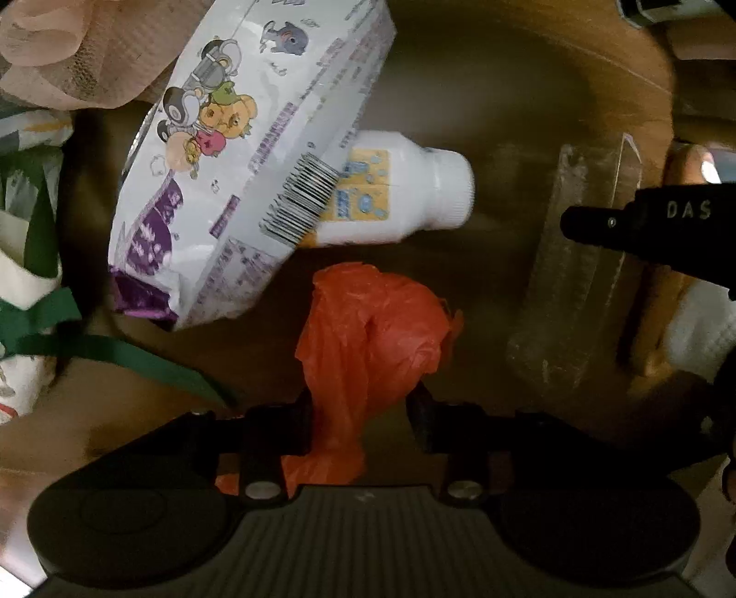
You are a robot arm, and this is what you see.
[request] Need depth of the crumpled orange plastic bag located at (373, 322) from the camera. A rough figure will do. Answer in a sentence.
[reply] The distance between the lens and the crumpled orange plastic bag located at (373, 322) is 12 cm.
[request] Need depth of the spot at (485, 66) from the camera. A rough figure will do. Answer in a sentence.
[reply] The distance between the lens and the spot at (485, 66) is 15 cm.
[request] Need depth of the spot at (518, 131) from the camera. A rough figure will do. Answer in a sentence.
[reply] The distance between the lens and the spot at (518, 131) is 17 cm.
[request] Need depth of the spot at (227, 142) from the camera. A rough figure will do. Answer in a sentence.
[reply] The distance between the lens and the spot at (227, 142) is 9 cm.
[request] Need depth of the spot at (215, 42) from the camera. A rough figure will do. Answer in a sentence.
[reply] The distance between the lens and the spot at (215, 42) is 8 cm.
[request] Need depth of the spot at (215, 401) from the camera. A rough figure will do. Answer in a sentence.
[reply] The distance between the lens and the spot at (215, 401) is 20 cm.
